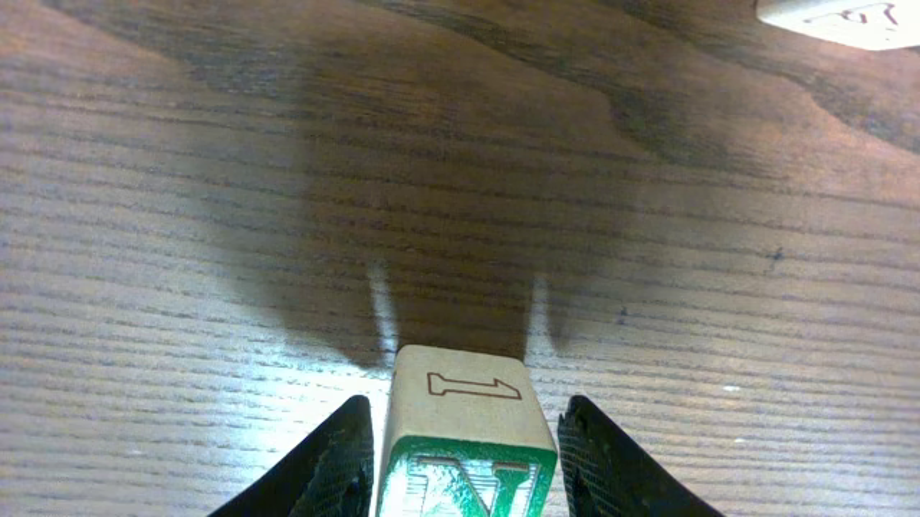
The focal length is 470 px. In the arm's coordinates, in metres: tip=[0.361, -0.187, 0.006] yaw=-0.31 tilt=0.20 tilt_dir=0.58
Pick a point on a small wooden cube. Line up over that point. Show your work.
Small wooden cube: at (467, 466)
Where the gripper would land: (458, 423)
Gap right in the image: about -0.001 m
Gap up in the image: about 0.006 m (measured in the arm's xy plane; from this camera angle, the point appears below the landing spot)
Image right, in the arm's axes = (cos(yaw), sin(yaw)) = (cos(-0.31), sin(-0.31)) = (0.952, -0.305)
Image up, in the arm's axes = (-sin(yaw), cos(yaw)) = (0.305, 0.952)
Move = gap right * image right + gap up * image up = -0.001 * (0.952, -0.305) + 0.006 * (0.305, 0.952) = (0.001, 0.006) m
Target = tip + move = (0.361, -0.187) + (0.001, 0.006) = (0.362, -0.181) m
Length of the move = sqrt(0.001^2 + 0.006^2) = 0.006 m
Lined up already (within 0.02 m)? 0.006 < 0.02, so yes
